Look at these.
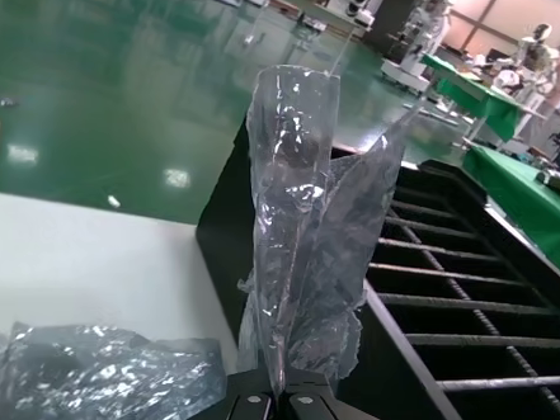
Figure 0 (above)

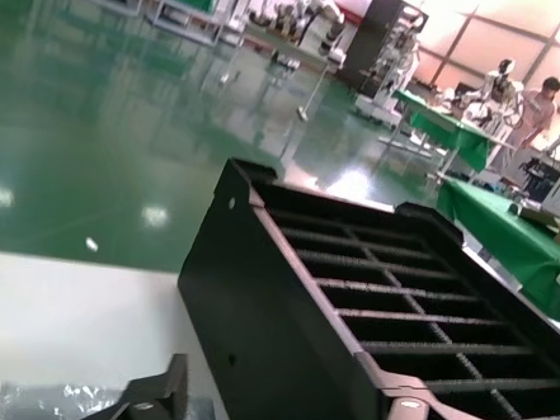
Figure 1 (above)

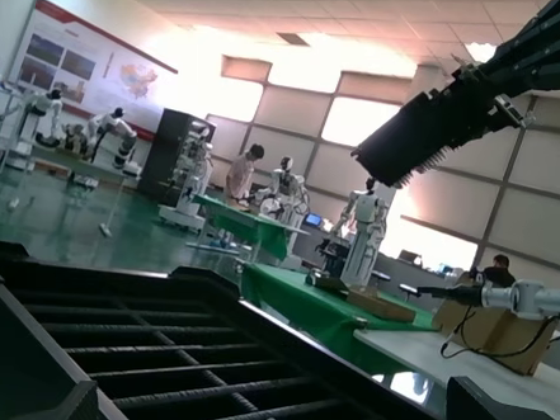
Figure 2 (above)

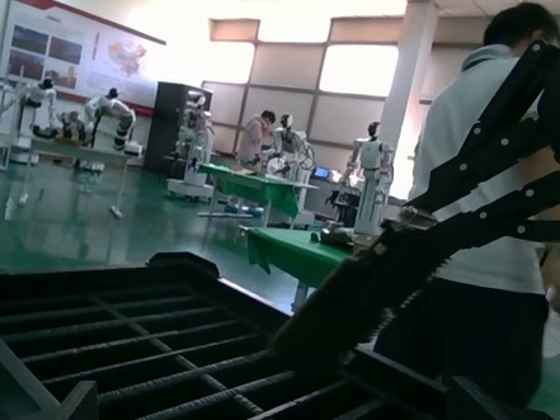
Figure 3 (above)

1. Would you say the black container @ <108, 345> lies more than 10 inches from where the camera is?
yes
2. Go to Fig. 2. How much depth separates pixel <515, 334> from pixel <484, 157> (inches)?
199.8 inches
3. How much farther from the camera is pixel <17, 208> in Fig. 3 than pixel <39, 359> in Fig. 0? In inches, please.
161.6 inches
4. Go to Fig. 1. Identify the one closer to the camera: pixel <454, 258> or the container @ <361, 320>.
the container @ <361, 320>
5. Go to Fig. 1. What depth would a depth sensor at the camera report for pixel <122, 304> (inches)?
19.3 inches
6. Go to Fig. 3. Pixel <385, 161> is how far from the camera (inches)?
223.9 inches
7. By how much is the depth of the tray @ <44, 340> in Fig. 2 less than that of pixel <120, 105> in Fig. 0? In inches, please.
89.1 inches
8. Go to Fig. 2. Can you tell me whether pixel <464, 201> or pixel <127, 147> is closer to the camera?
pixel <127, 147>
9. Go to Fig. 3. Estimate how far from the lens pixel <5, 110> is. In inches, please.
247.2 inches
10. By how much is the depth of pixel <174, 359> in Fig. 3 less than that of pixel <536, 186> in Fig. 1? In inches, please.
210.9 inches
